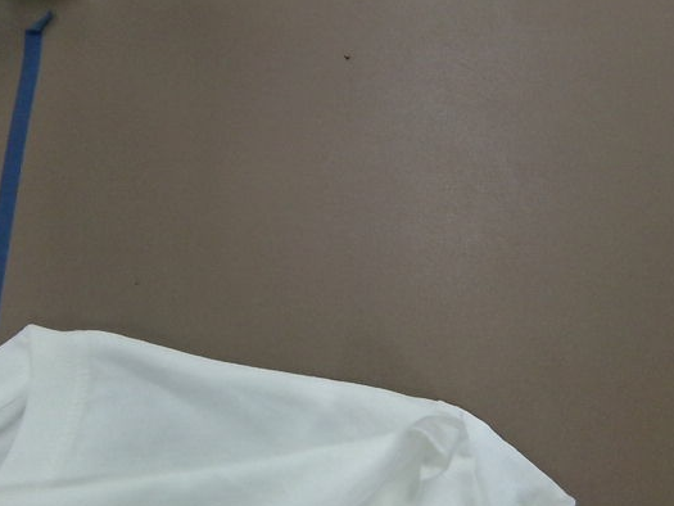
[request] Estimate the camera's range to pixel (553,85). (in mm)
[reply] 347 millimeters
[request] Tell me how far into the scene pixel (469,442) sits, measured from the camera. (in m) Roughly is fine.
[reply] 0.28 meters
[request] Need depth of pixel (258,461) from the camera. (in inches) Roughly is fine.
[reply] 11 inches
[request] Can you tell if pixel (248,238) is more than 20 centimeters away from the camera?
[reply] yes
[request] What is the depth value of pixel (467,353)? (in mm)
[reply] 295 millimeters
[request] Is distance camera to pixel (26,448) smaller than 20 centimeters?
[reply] no
